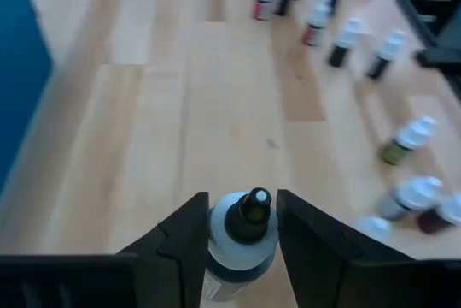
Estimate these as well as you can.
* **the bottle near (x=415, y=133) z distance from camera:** 7.7 in
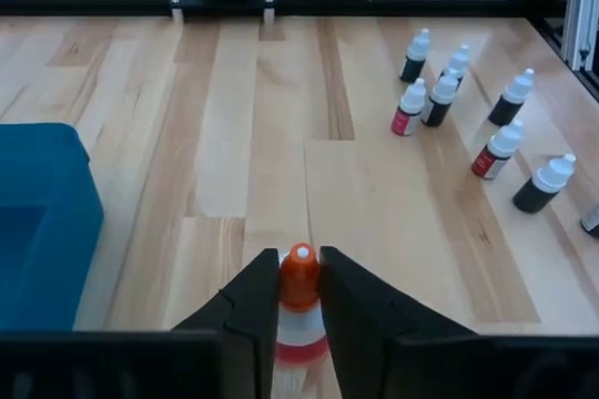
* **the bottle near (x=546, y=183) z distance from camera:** 9.2 in
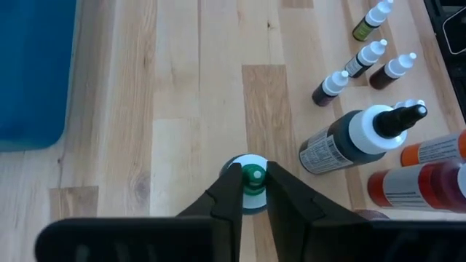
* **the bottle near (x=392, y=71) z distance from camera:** 8.7 in
